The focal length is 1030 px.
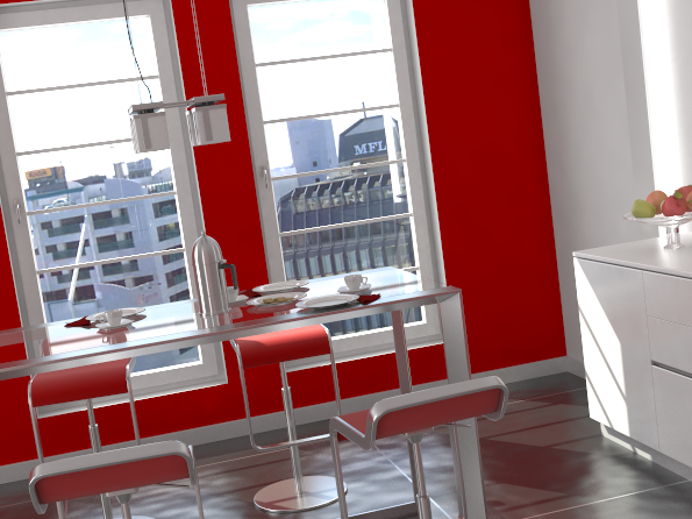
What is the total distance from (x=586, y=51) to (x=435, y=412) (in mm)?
3058

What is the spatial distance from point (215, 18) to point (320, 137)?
859 mm

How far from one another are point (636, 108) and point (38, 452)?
10.3 feet

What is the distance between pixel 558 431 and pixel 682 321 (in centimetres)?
124

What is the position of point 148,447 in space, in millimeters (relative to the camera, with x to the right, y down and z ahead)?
(-490, 465, 2553)

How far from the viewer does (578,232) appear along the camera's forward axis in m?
5.67

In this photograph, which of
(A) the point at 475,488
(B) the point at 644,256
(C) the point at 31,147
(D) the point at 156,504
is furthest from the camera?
(C) the point at 31,147

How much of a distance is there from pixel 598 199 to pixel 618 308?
3.77 feet

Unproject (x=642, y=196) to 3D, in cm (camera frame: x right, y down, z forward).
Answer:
(145, -31, 504)

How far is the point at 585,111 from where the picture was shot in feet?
17.6

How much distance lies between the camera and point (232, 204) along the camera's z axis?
5494mm

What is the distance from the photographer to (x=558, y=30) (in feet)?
18.1

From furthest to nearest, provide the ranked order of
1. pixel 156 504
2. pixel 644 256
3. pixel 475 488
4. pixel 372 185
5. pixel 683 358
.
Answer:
1. pixel 372 185
2. pixel 156 504
3. pixel 644 256
4. pixel 683 358
5. pixel 475 488

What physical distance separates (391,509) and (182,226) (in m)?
2.13

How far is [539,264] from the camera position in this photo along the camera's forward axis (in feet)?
19.6

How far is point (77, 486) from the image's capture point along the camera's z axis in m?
2.58

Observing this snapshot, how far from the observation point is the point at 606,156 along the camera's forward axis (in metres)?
5.24

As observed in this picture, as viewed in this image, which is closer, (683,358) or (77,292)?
(683,358)

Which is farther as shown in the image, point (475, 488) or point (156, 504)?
point (156, 504)

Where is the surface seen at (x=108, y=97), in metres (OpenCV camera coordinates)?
(-1.24, -0.85, 5.41)

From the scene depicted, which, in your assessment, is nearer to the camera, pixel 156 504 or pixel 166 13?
pixel 156 504

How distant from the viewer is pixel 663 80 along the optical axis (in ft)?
16.4

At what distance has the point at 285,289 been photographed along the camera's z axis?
3.79 metres
